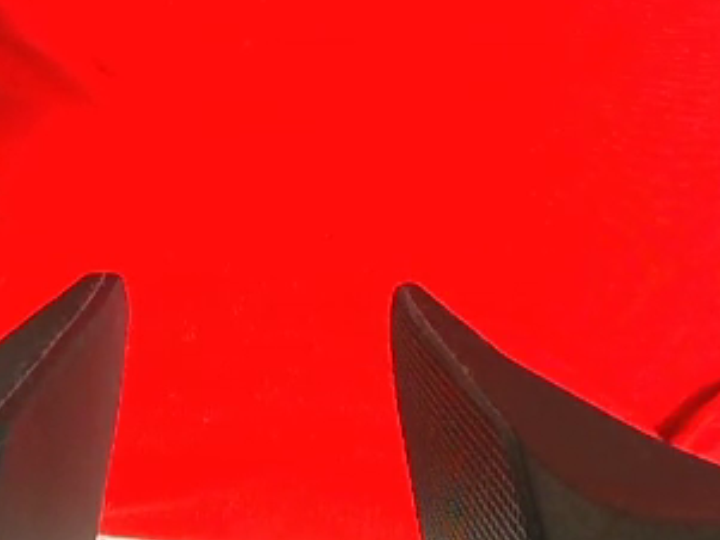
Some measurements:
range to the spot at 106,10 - 6.6 in.
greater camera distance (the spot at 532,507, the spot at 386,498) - The spot at 386,498.
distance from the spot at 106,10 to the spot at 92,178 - 1.4 in.
